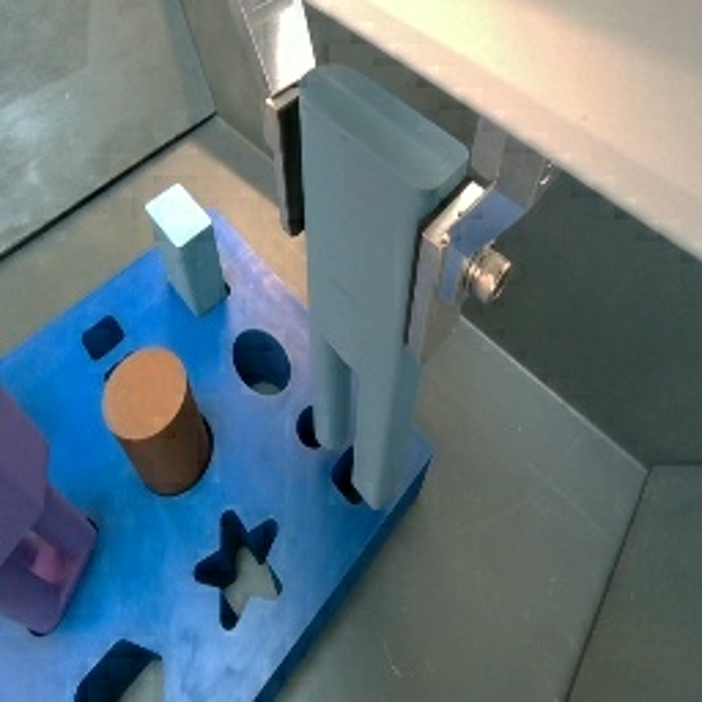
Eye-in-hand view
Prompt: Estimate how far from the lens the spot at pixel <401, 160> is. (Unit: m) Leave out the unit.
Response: 0.110

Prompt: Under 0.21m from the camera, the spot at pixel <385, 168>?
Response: Yep

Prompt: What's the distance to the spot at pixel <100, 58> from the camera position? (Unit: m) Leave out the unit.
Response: 0.419

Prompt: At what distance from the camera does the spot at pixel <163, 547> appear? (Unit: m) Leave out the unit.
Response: 0.226

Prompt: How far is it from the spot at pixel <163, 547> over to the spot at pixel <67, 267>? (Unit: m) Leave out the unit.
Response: 0.250

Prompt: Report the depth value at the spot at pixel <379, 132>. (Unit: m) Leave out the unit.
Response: 0.114

